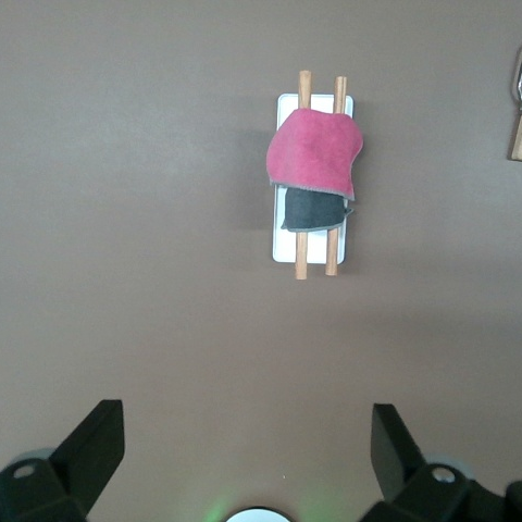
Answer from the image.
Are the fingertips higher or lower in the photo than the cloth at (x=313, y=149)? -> In the photo, the fingertips appear lower than the cloth at (x=313, y=149).
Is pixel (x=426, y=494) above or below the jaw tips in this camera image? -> Pixel (x=426, y=494) appears below the jaw tips in the camera image.
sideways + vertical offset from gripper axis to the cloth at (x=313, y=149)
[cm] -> The alignment correction needed for the cloth at (x=313, y=149) in the gripper frame is 5.4 cm right and 16.7 cm up.
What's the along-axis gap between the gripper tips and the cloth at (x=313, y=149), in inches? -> The remaining forward travel before the fingers are even with the cloth at (x=313, y=149) is 13.3 in.
